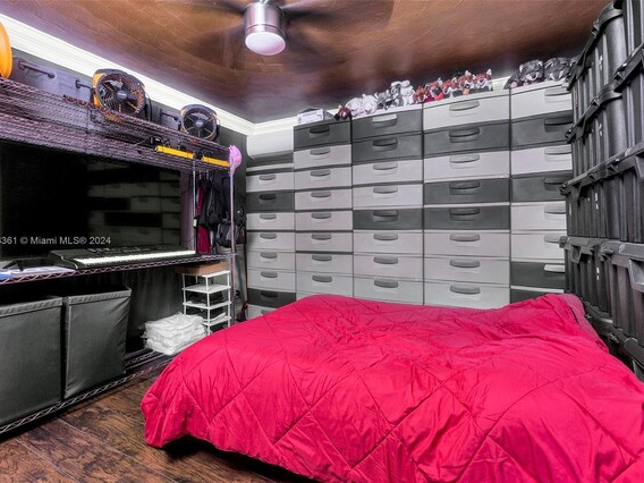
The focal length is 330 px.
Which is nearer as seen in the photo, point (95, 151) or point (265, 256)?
point (95, 151)

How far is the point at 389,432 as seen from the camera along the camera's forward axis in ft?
3.20

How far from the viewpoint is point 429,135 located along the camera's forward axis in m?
2.49

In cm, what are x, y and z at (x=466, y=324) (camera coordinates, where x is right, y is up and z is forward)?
(68, -39, 156)

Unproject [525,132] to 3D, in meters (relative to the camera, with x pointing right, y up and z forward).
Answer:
(1.35, 0.73, 2.20)

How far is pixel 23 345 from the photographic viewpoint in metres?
1.58

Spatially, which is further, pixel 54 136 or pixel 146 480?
pixel 54 136

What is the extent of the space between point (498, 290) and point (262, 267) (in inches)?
80.8

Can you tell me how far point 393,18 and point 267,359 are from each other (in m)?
1.86

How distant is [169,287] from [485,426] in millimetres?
2659

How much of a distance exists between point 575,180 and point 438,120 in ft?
3.45

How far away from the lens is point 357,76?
8.54 ft

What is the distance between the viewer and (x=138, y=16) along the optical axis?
6.02 feet

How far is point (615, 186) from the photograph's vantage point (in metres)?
1.19

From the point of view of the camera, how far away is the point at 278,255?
3193mm

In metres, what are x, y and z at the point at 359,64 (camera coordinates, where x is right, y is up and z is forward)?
(0.27, 1.27, 2.38)

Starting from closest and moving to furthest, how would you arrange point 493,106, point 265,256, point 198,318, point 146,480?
1. point 146,480
2. point 493,106
3. point 198,318
4. point 265,256

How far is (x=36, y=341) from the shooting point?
163 centimetres

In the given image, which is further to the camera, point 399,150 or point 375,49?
point 399,150

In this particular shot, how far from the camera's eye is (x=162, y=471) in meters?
1.34

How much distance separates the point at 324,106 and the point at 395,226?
146cm

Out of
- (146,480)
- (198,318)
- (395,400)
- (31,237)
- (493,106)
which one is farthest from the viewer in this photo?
(198,318)

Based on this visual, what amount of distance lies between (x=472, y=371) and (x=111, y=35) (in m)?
2.60
